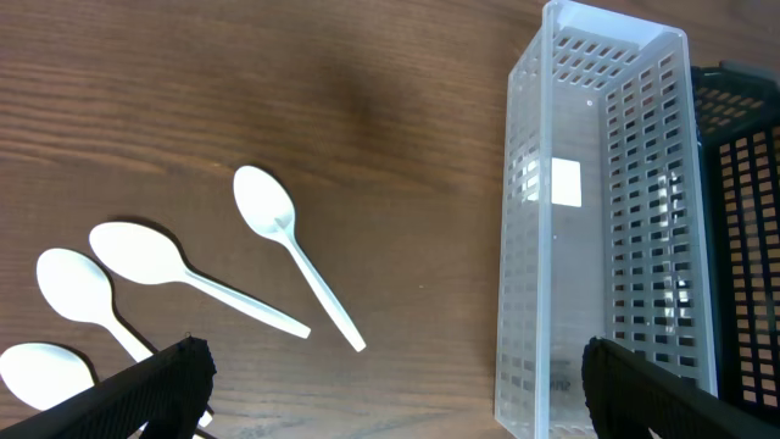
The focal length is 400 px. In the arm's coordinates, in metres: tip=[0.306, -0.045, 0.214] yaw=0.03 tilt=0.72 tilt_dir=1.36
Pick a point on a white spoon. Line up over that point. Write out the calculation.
White spoon: at (263, 201)
Going straight down, the gripper lands at: (331, 329)
Offset right in the picture ≈ -0.058 m
Offset up in the picture ≈ 0.098 m
Picture right, in the arm's axes = (cos(yaw), sin(yaw)) = (cos(0.03), sin(0.03)) = (1.000, 0.030)
Picture up, in the arm's axes = (-sin(yaw), cos(yaw)) = (-0.030, 1.000)
Move = offset right * picture right + offset up * picture up = -0.058 * (1.000, 0.030) + 0.098 * (-0.030, 1.000) = (-0.061, 0.096) m
New position = tip + move = (0.306, -0.045) + (-0.061, 0.096) = (0.245, 0.051) m
Length of the move = sqrt((-0.061)^2 + 0.096^2) = 0.114 m
Lined up to begin with (within 0.02 m)? 0.114 >= 0.02, so no
